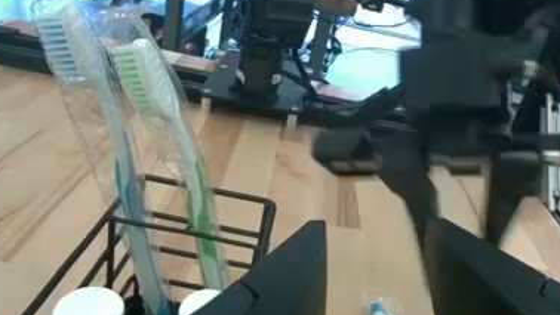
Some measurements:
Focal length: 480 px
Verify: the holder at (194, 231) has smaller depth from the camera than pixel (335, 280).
Yes.
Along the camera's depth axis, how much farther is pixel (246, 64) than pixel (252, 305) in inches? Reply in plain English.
Roughly 20.6 inches farther from the camera.
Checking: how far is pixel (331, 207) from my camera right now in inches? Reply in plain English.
That's 17.7 inches.
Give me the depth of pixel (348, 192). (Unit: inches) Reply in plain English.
18.9 inches from the camera.
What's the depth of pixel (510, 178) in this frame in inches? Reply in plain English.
Around 9.8 inches.
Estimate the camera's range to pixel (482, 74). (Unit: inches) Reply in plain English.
That's 9.1 inches.
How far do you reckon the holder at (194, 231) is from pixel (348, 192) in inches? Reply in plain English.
About 11.0 inches.
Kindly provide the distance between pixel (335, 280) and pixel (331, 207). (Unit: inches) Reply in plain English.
The distance is about 4.0 inches.
